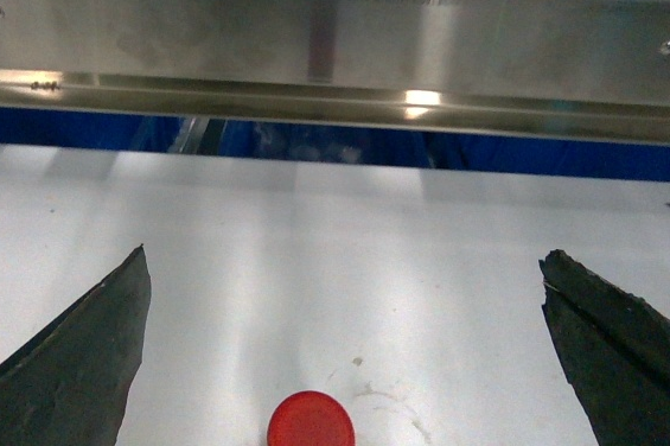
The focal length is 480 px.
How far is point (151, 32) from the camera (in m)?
0.284
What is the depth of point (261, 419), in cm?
26.7
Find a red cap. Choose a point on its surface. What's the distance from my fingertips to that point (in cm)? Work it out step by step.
Where the fingertips would meet: pixel (343, 279), depth ≈ 10.0 cm
Red cap: pixel (311, 422), depth ≈ 20.3 cm
Forward = object depth - fingertip depth = 20.3 - 10.0 = 10.3 cm
Right of the fingertips ≈ -0.5 cm
Down from the fingertips ≈ 8.5 cm
Distance = sqrt(forward^2 + right^2 + down^2) = sqrt(10.3^2 + (-0.5)^2 + 8.5^2) = 13.4 cm
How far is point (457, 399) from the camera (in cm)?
28.0
